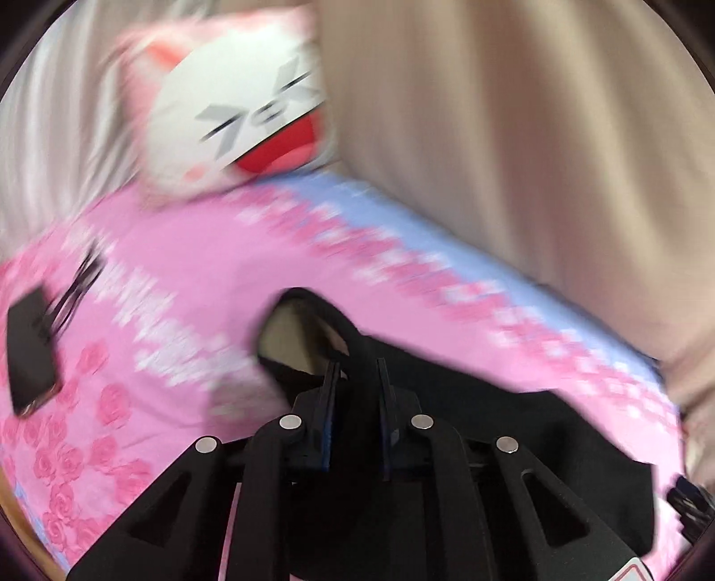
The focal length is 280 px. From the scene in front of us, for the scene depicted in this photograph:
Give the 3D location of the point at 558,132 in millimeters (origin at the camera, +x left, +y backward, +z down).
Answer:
(-256, -236, -215)

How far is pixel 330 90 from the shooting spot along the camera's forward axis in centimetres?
38.9

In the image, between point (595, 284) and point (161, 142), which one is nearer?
point (161, 142)

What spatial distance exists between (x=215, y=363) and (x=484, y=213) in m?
0.43

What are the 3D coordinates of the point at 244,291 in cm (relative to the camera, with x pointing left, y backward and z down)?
(11.4, -26.0, -0.9)

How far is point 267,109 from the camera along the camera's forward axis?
0.33 m

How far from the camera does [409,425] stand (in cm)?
7.5

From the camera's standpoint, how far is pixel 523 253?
416 millimetres

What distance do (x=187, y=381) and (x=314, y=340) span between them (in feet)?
0.35

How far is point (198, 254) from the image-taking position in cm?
27.5

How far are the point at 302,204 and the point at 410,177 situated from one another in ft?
0.61

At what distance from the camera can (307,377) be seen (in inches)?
6.68

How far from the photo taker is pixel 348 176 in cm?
50.7

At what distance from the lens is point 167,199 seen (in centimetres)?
32.4

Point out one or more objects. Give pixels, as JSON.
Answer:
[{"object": "black phone", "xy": [31, 352]}]

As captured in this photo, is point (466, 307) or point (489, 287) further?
point (489, 287)

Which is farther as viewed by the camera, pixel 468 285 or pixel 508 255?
pixel 508 255

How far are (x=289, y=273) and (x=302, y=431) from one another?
24.1cm
